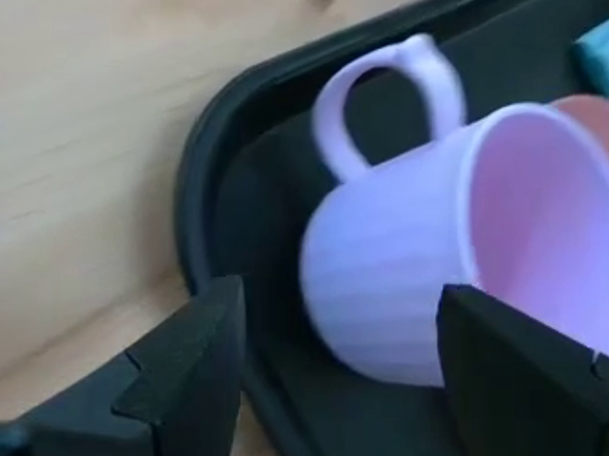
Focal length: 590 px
[request] need to line the fingers up with the mug seen at (x=467, y=261), which way, left or right?
[reply] right
[request] The mug seen at (x=467, y=261) — depth? (Unit: m)
[reply] 0.147 m
